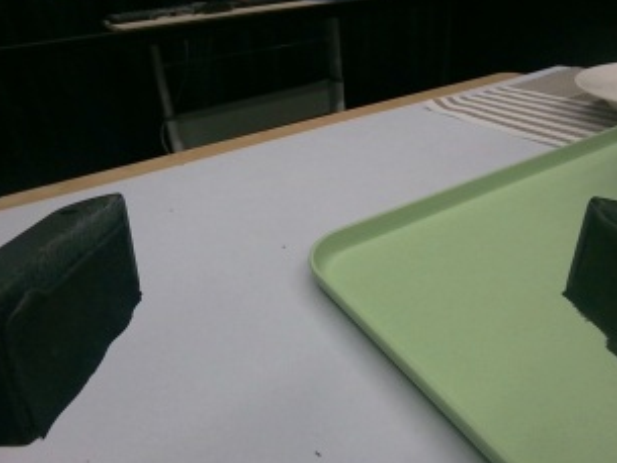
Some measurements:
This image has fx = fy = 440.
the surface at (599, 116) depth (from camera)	46.2 cm
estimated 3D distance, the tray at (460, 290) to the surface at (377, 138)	26.6 cm
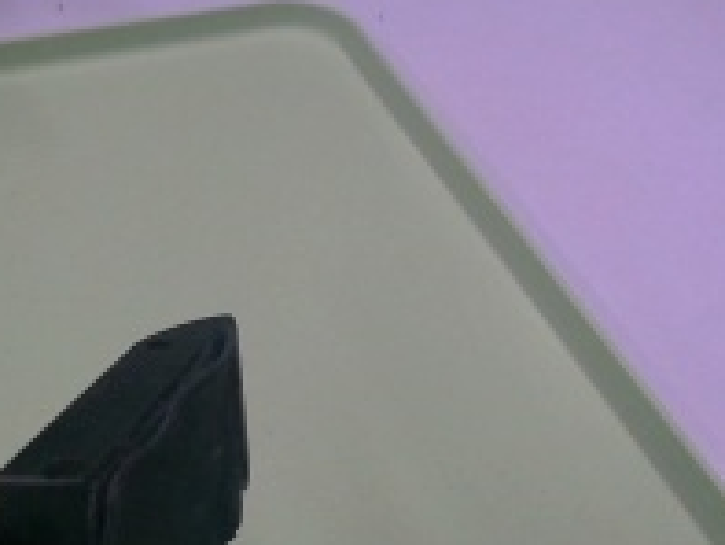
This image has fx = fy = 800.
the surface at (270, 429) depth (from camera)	24.2 cm
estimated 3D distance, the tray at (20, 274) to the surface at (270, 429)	10.7 cm
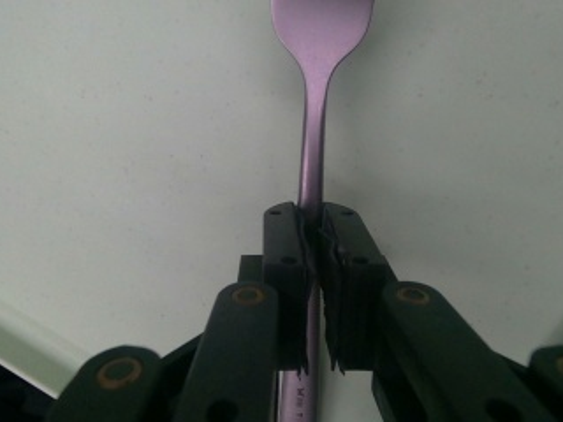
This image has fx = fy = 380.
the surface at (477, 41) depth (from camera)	10.3 cm
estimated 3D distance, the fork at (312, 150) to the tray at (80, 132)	10.0 cm
